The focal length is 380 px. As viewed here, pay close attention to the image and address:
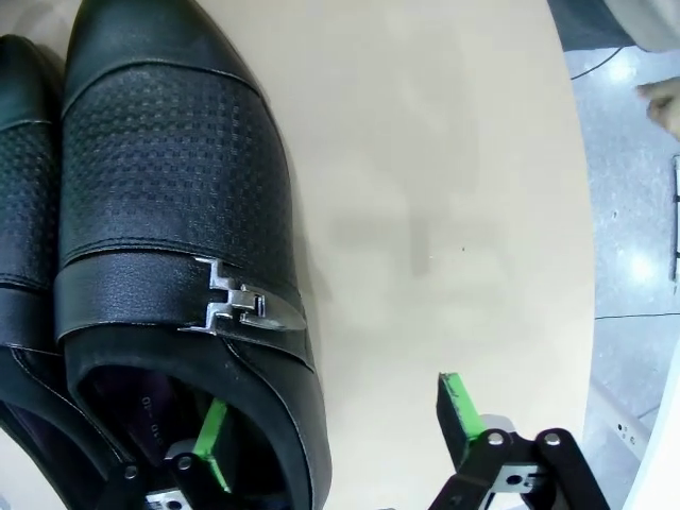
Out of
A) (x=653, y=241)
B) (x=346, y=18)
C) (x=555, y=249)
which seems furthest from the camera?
(x=653, y=241)

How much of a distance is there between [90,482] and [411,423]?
0.576 ft

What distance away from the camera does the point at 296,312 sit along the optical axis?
5.24 inches

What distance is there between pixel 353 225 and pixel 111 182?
0.107 metres

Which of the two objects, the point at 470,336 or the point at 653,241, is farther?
the point at 653,241

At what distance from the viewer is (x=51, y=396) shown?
0.103 meters

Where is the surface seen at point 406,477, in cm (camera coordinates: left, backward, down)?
(-4.4, -22.4, 13.8)

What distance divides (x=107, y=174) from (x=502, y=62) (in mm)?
175

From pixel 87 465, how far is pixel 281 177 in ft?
0.500

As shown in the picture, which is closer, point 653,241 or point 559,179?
point 559,179

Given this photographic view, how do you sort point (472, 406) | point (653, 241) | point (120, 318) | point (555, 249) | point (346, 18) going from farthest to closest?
point (653, 241) > point (555, 249) > point (346, 18) > point (472, 406) > point (120, 318)

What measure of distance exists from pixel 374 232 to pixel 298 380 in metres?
0.082

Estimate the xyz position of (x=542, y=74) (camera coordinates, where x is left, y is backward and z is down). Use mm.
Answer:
(-101, -156, -95)

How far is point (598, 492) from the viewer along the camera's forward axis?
0.065 m

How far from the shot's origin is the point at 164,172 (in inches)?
4.53

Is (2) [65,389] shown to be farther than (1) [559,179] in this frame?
No

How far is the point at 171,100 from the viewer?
11.8cm

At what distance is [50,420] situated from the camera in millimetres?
102

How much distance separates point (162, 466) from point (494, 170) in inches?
7.08

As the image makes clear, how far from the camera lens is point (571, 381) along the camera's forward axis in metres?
0.204

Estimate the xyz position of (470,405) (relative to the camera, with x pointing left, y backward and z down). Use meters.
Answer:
(-0.042, -0.112, 0.044)

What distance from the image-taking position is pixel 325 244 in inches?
7.14

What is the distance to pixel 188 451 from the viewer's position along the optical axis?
0.323ft
